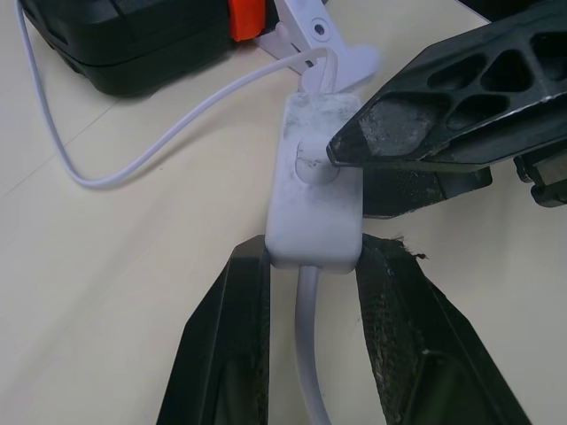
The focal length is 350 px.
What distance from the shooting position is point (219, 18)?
8.84 inches

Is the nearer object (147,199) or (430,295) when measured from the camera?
(430,295)

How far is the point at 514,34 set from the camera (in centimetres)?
6.4

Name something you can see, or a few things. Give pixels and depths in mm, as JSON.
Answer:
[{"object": "switch", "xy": [314, 182], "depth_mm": 88}]

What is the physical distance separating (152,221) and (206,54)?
0.404 ft

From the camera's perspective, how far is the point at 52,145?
22.4cm

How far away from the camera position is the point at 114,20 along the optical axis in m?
0.187

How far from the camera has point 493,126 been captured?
0.063m

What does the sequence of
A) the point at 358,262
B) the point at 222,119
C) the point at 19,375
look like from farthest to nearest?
the point at 222,119
the point at 19,375
the point at 358,262

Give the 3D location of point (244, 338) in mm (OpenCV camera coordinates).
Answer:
(-7, 22, 61)

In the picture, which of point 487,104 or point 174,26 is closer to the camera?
point 487,104

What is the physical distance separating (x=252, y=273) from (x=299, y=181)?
2.7 centimetres

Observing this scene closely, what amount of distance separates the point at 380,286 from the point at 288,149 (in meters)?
0.042

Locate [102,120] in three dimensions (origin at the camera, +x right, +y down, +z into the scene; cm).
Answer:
(-12.2, -6.3, 23.2)

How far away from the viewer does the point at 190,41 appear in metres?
0.224

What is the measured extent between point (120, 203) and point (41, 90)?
107mm

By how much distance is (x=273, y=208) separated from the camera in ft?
0.288

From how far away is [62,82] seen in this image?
24.8 centimetres
